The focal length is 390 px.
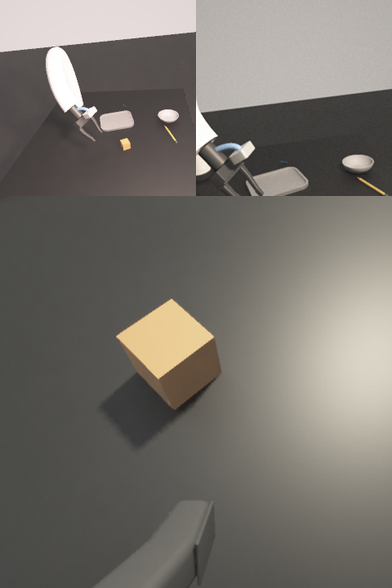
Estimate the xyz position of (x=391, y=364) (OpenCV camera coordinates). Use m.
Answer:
(0.117, -0.017, 0.216)

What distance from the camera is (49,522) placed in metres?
0.21

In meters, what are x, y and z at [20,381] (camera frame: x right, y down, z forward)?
(-0.100, -0.006, 0.252)

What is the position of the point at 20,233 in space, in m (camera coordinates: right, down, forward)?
(-0.126, -0.117, 0.317)

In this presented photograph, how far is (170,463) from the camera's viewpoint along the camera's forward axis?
212 mm

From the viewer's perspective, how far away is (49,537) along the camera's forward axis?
0.673ft

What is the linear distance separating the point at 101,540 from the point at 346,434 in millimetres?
134

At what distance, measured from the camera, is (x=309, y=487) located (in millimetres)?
192

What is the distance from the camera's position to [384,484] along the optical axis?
185 millimetres

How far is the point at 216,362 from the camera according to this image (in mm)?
221

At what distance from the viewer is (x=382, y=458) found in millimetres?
192

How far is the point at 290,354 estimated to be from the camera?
9.09 inches

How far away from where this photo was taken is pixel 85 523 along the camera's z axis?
0.20 metres
